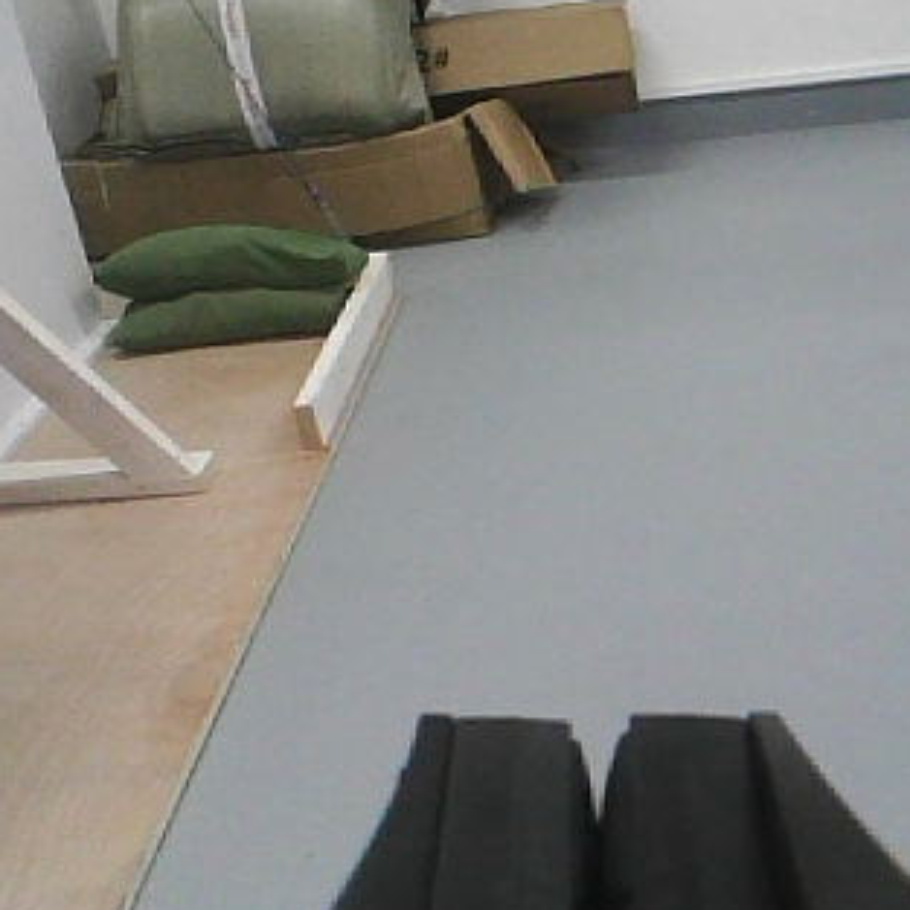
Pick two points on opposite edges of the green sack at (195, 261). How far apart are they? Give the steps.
Actual span ~ 46.6 cm
Endpoints: (97, 269), (357, 249)
Span in pixels = sqrt((357 - 97)**2 + (269 - 249)**2) = 261 px
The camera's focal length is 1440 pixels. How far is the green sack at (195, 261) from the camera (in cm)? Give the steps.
Distance = focal length * actual span / span in pixels = 1440 * 46.6 / 261 = 257.1 cm
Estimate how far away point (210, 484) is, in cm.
214.7
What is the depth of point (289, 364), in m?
2.51
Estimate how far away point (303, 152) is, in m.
2.93
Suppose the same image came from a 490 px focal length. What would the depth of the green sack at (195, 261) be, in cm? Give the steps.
Distance = focal length * actual span / span in pixels = 490 * 46.6 / 261 = 87.5 cm
